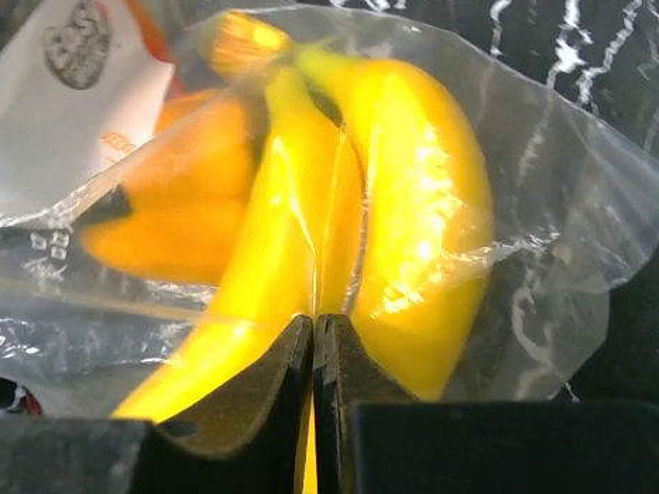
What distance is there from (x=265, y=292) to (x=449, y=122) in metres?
0.076

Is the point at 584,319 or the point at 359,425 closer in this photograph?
the point at 359,425

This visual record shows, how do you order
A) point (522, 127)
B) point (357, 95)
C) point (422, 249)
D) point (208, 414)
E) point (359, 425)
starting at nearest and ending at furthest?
point (359, 425), point (208, 414), point (422, 249), point (357, 95), point (522, 127)

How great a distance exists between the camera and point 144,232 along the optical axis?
196 millimetres

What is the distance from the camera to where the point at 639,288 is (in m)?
0.178

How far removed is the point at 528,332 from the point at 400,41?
13.1cm

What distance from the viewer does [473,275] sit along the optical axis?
0.160 meters

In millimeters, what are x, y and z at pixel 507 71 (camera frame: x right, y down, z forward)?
(68, -67, 211)

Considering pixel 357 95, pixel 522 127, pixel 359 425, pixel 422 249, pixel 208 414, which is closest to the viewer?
pixel 359 425

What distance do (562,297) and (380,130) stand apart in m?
0.089

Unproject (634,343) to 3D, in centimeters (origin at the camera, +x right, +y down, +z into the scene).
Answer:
(10.1, 3.2, 17.9)

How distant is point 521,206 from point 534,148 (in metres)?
0.022

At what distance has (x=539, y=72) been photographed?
0.665ft

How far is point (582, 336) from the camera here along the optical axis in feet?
0.625

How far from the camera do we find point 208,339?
0.168 m

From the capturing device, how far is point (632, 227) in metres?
0.180

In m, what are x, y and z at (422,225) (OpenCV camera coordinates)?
(0.027, -0.006, 0.162)

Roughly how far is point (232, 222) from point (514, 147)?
0.352ft

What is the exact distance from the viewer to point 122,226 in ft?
0.641

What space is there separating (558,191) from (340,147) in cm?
8.0

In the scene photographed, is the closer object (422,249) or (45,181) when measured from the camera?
(422,249)

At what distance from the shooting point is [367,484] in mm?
34

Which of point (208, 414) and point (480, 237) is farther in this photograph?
point (480, 237)
